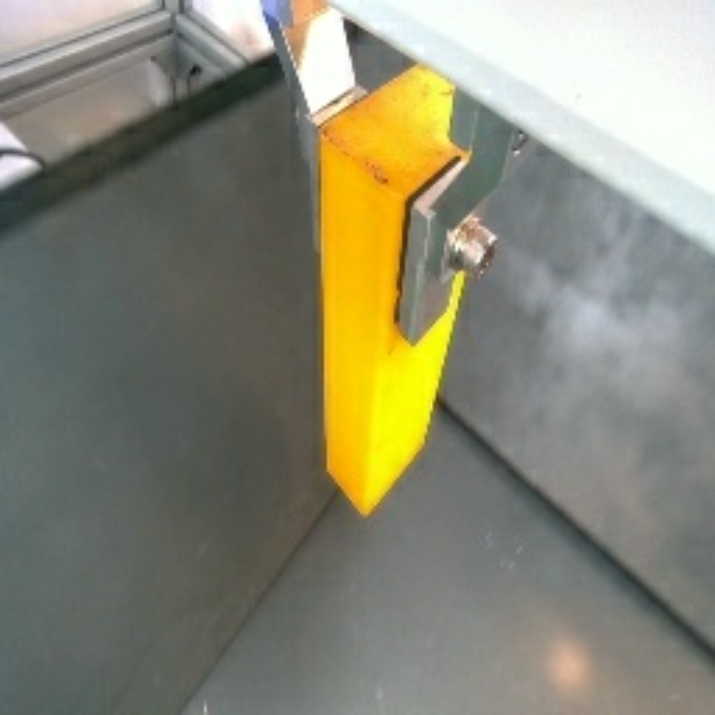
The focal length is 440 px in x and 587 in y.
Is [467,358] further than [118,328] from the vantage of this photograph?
Yes

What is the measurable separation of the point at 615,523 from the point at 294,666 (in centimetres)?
25.7

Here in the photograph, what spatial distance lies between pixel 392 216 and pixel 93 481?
0.188 metres

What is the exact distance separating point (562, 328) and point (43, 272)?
353 mm

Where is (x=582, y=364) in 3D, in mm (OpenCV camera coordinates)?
(188, 2, 351)

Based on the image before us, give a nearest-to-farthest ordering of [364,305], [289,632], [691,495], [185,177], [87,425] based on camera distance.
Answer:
[364,305]
[87,425]
[185,177]
[289,632]
[691,495]

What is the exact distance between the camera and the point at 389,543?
329mm

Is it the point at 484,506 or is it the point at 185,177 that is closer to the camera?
the point at 185,177

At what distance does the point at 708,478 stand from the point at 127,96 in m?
0.852

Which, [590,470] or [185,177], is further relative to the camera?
[590,470]

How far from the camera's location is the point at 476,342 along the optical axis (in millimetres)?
378

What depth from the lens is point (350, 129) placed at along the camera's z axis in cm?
12.8

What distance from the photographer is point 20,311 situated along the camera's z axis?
0.198m

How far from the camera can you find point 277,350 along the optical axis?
294 mm

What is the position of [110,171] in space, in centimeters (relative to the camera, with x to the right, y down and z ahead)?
(-12.3, -7.3, 22.3)

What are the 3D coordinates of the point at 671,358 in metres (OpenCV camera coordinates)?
(0.245, -0.001, 0.329)

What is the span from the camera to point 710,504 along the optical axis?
0.321 m

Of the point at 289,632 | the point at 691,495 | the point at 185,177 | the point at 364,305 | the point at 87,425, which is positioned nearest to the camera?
the point at 364,305

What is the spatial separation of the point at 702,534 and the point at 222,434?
0.350m

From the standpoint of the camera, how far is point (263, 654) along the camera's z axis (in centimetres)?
28.0

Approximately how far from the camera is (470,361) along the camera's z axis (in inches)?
14.95

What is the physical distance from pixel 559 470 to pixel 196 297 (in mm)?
294

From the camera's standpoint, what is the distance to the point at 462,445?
379mm
